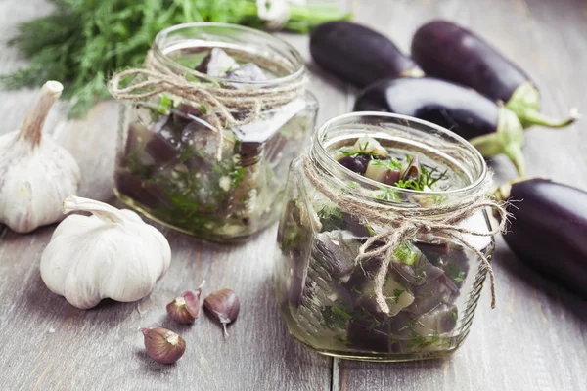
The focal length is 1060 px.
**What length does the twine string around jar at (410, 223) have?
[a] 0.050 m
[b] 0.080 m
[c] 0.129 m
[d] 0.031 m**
[b]

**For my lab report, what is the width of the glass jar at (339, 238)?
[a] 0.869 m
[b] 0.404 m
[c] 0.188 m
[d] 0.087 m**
[d]

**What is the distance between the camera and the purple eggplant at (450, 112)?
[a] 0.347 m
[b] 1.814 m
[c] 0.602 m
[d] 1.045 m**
[c]

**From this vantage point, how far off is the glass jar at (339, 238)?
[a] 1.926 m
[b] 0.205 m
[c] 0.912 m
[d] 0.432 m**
[d]

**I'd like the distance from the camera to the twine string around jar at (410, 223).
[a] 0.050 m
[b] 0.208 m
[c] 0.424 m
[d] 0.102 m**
[c]

